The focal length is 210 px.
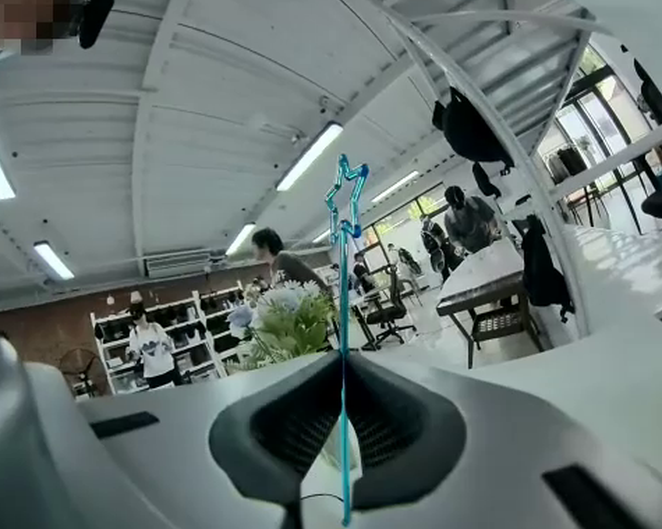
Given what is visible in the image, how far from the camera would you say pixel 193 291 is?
14.299 ft

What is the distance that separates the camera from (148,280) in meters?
3.908

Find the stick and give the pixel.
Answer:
(342, 348)

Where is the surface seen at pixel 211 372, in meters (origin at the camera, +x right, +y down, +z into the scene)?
(-2.460, 2.249, 3.839)

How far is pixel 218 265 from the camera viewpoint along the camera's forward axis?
4.982 m

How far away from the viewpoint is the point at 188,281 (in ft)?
14.748

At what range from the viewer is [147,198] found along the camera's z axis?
2321 mm

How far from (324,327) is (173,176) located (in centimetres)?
302.2

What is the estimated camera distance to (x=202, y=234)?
4.036m

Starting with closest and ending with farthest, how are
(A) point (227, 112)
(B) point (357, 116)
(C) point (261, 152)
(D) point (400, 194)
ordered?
(A) point (227, 112) → (B) point (357, 116) → (C) point (261, 152) → (D) point (400, 194)

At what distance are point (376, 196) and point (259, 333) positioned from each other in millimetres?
4956

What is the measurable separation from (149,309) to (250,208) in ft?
9.857

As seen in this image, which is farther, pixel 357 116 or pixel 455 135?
pixel 357 116

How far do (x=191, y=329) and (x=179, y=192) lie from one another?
2908mm

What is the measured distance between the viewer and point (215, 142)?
2063mm

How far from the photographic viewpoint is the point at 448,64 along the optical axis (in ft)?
1.274

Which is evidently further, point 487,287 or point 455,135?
point 487,287

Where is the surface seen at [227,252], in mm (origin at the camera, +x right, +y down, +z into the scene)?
(-2304, -238, 4465)
